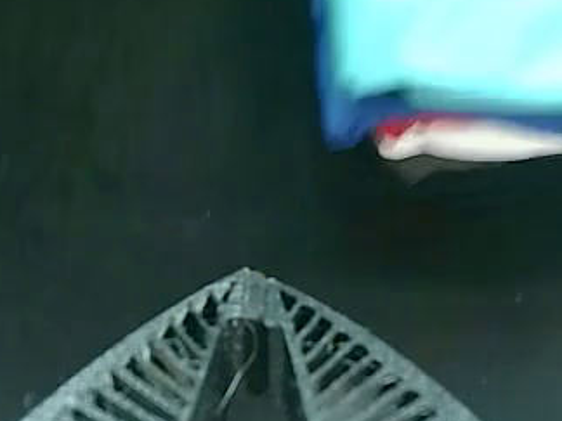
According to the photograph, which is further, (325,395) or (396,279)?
(396,279)

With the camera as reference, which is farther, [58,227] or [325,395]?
[58,227]

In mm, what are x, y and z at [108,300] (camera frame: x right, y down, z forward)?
(-74, 38, 339)

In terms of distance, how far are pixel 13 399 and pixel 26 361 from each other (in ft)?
0.05

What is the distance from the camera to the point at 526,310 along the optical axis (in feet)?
1.10

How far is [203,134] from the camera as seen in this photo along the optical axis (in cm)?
35.4

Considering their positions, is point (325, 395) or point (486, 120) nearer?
point (325, 395)

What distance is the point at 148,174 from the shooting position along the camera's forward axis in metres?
0.35

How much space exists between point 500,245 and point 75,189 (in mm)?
187

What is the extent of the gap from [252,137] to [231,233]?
45 millimetres

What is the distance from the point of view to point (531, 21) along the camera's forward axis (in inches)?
11.05

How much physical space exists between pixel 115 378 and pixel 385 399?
0.04 m

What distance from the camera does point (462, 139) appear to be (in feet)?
1.01

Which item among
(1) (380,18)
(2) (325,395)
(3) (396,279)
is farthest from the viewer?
(3) (396,279)

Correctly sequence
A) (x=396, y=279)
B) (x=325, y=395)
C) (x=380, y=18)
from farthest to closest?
(x=396, y=279) → (x=380, y=18) → (x=325, y=395)

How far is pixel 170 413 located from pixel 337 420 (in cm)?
2.1

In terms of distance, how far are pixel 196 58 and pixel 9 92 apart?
0.09 metres

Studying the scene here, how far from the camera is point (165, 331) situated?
0.381 feet

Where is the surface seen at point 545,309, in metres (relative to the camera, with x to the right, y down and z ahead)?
(0.111, 0.041, 0.334)

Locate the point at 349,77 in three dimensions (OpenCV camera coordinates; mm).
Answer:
(23, -45, 262)

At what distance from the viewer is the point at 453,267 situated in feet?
1.11

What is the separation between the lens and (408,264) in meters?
0.34

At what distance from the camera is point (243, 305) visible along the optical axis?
0.401 ft
